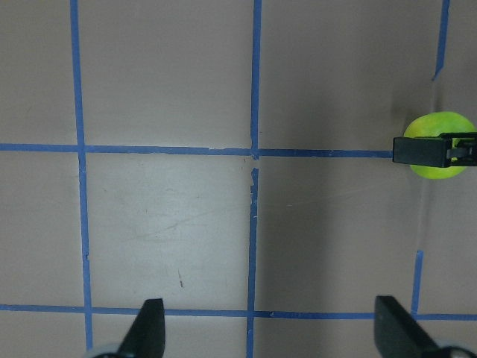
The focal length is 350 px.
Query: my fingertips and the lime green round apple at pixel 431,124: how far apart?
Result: Close to 362 mm.
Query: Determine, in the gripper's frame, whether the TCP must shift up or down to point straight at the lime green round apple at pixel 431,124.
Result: It's up.
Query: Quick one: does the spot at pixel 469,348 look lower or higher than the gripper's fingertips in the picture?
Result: The spot at pixel 469,348 is lower in the picture.
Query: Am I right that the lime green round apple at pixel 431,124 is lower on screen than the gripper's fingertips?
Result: No.
